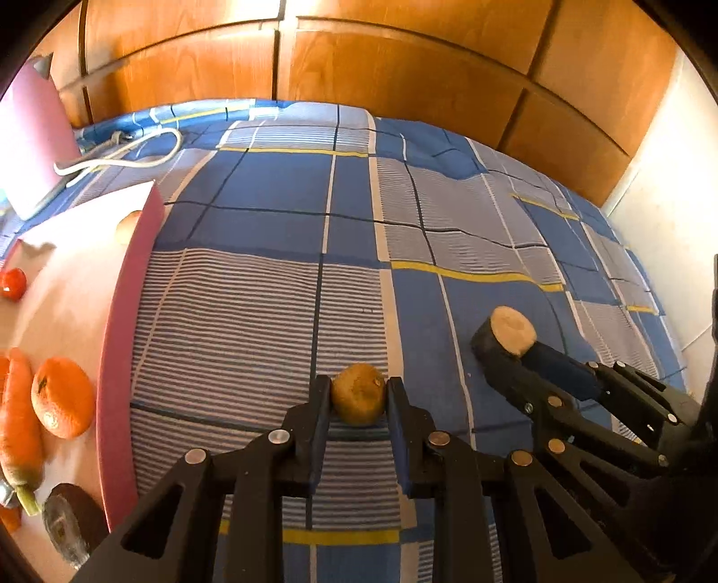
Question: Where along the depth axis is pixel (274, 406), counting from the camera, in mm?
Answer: 114

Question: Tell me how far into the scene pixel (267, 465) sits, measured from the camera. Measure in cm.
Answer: 6.2

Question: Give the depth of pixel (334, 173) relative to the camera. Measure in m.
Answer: 0.236

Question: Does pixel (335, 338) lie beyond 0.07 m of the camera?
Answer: yes

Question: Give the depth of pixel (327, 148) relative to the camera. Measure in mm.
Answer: 258

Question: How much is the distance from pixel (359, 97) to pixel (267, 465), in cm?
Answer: 44.4

